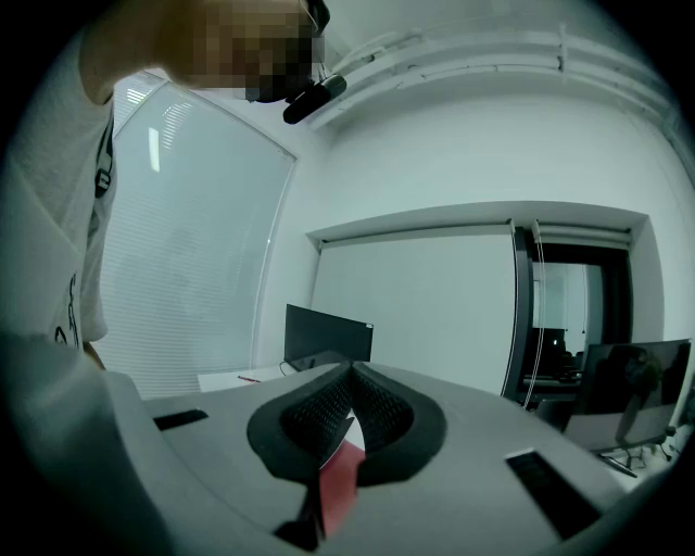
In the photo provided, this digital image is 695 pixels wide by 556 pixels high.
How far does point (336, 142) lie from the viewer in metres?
1.48

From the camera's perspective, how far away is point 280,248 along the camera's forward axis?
3.882ft

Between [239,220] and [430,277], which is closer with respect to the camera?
[430,277]

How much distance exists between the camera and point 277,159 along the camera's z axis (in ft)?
3.60

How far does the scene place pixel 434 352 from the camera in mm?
752

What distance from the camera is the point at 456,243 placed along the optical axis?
2.579 feet

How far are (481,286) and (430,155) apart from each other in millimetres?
823

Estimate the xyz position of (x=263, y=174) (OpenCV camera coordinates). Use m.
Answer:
(-0.645, -0.796, 1.032)

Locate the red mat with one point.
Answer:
(338, 483)

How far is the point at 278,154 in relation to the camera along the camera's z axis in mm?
1100

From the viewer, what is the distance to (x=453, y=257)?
0.79 metres

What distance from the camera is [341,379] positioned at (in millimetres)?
87

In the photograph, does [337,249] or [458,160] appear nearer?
[458,160]

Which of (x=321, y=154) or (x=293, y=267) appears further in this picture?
(x=321, y=154)

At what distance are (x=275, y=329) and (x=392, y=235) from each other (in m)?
1.09

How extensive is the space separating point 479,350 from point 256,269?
1.41 m

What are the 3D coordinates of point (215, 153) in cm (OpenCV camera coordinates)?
(-87.6, -82.9, 74.0)

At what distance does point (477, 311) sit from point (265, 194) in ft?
5.00
